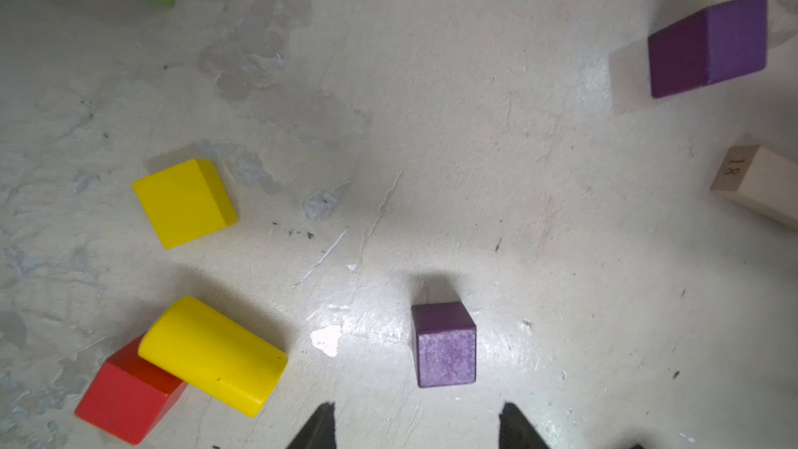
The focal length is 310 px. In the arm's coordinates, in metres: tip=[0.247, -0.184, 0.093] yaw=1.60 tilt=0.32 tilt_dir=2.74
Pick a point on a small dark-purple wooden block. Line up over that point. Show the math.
Small dark-purple wooden block: at (444, 322)
Where the gripper would land: (400, 312)
Offset right in the image ≈ 0.020 m
Offset up in the image ≈ 0.002 m
Image right, in the arm's axes = (cos(yaw), sin(yaw)) = (cos(1.60), sin(1.60)) = (-0.029, 1.000)
Image up, in the arm's axes = (-sin(yaw), cos(yaw)) = (-1.000, -0.029)
Move = offset right · image right + offset up · image up = 0.020 · (-0.029, 1.000) + 0.002 · (-1.000, -0.029) = (-0.003, 0.020) m
Target = tip + move = (0.247, -0.184) + (-0.003, 0.020) = (0.244, -0.164) m
Distance to move = √((-0.003)² + 0.020²) = 0.02022 m
Lined up before the move (within 0.02 m)? 0.02022 ≥ 0.02, so no
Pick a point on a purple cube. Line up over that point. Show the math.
Purple cube: at (711, 48)
Where the gripper would land: (400, 312)
Offset right in the image ≈ 0.135 m
Offset up in the image ≈ 0.119 m
Image right, in the arm's axes = (cos(yaw), sin(yaw)) = (cos(1.60), sin(1.60)) = (-0.029, 1.000)
Image up, in the arm's axes = (-sin(yaw), cos(yaw)) = (-1.000, -0.029)
Move = offset right · image right + offset up · image up = 0.135 · (-0.029, 1.000) + 0.119 · (-1.000, -0.029) = (-0.123, 0.132) m
Target = tip + move = (0.247, -0.184) + (-0.123, 0.132) = (0.124, -0.052) m
Distance to move = √((-0.123)² + 0.132²) = 0.180 m
Lined up before the move (within 0.02 m)? 0.180 ≥ 0.02, so no
